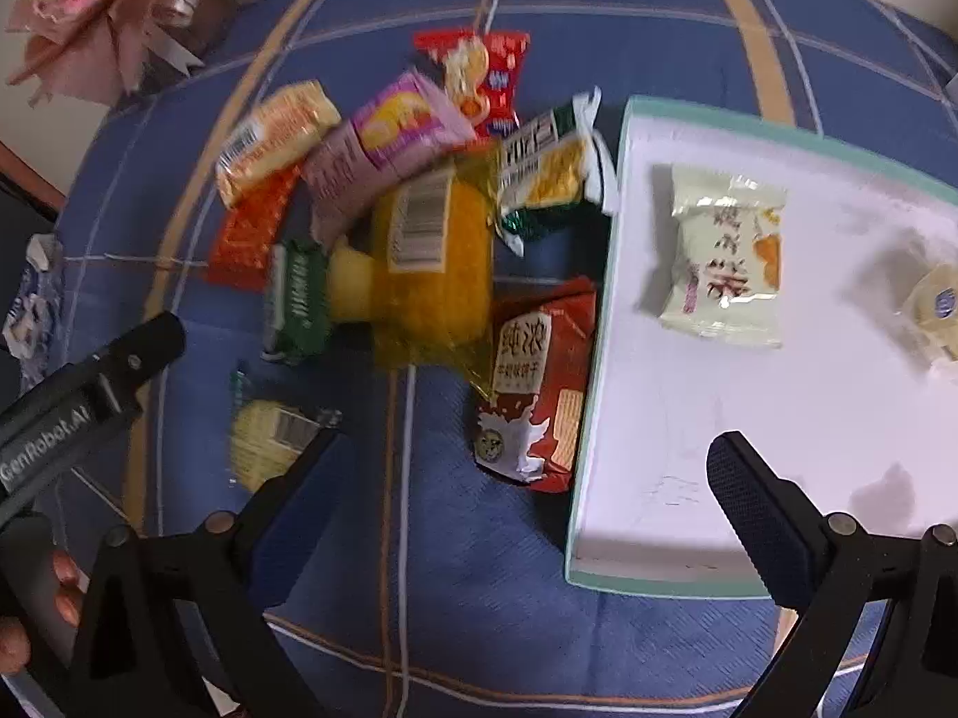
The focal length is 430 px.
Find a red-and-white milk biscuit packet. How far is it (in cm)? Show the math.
Position in the image: (528, 426)
Endpoints: (518, 481), (550, 292)
Span in the image = sqrt((550 - 518)^2 + (481 - 292)^2) = 192 px
Physical span: about 7.2 cm
Distance from the camera = focal length * physical span / span in the image = 430 * 7.2 / 192 = 16.1 cm
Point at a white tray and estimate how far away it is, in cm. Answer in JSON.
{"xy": [879, 439], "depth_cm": 16.0}
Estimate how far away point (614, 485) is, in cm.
17.4
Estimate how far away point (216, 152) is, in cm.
26.9
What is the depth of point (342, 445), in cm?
9.4
